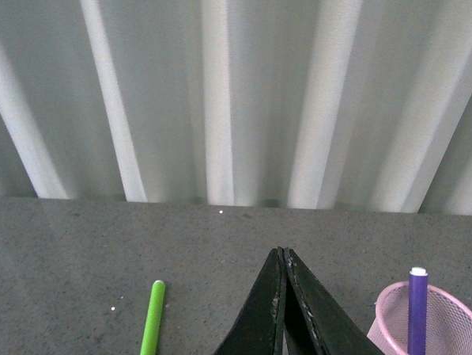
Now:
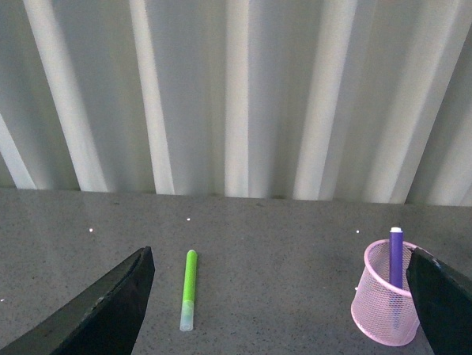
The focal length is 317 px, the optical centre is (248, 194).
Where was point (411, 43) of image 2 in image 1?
[438, 18]
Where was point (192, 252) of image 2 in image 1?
[159, 283]
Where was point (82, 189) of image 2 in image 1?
[38, 195]
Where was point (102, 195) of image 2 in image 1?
[60, 203]
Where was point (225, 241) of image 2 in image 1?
[202, 265]
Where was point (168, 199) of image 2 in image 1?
[138, 208]
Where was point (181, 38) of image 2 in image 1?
[143, 10]
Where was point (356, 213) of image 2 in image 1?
[362, 226]
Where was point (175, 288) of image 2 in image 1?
[133, 335]
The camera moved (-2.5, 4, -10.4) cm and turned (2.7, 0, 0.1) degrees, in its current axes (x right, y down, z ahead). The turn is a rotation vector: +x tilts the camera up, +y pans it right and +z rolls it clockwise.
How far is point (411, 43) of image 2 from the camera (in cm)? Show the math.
Match in image 1: (438, 18)
Lens distortion: small
With the camera's turn undone = (438, 18) rotated by (-2.7, 0, -0.1) degrees = (433, 37)
Parallax in x = 433 - 411 = 22 px
Pixels from centre = 433 - 248 = 185 px
Depth = (focal length * move right - pixels from centre * move ahead) / parallax = (317 * (-2.5) - 185 * (-10.4)) / 22 = (-792.5 - (-1924)) / 22 = 1131.5 / 22 = 51.4 cm
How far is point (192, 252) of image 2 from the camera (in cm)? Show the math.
Match in image 1: (159, 283)
Lens distortion: small
With the camera's turn undone = (159, 283) rotated by (-2.7, 0, -0.1) degrees = (158, 300)
Parallax in y = 300 - 252 = 48 px
Pixels from centre = 300 - 194 = 106 px
Depth = (focal length * move down - pixels from centre * move ahead) / parallax = (317 * 4 - 106 * (-10.4)) / 48 = (1268 - (-1102.4)) / 48 = 2370.4 / 48 = 49.4 cm
